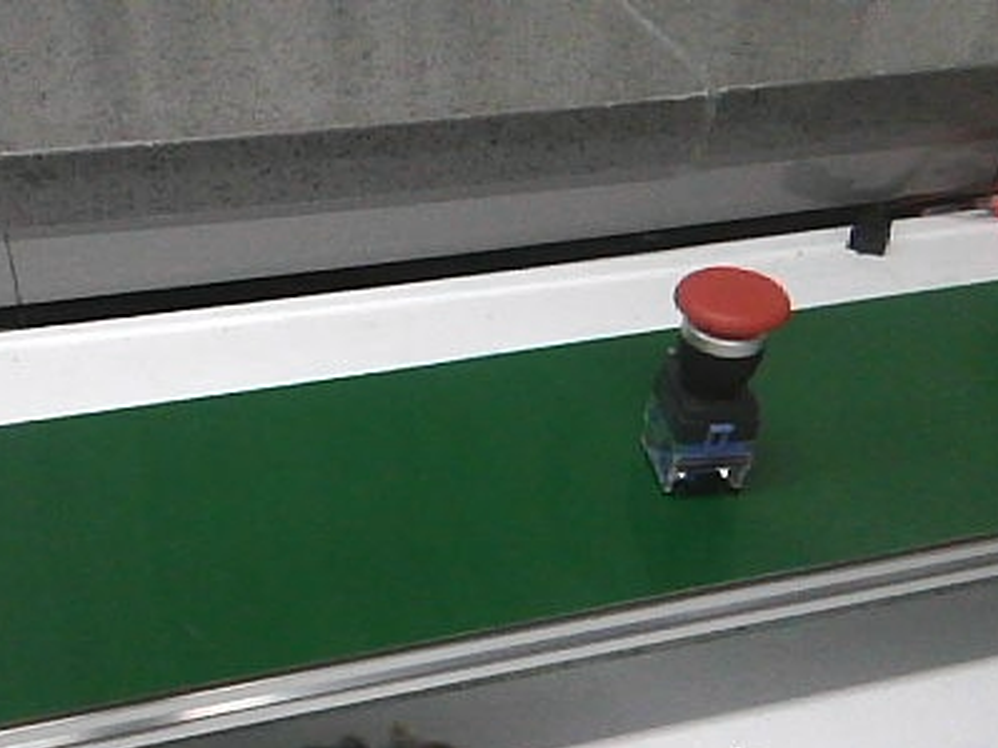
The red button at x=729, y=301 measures 3.7 centimetres across.
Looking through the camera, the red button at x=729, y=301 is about 40.7 centimetres away.
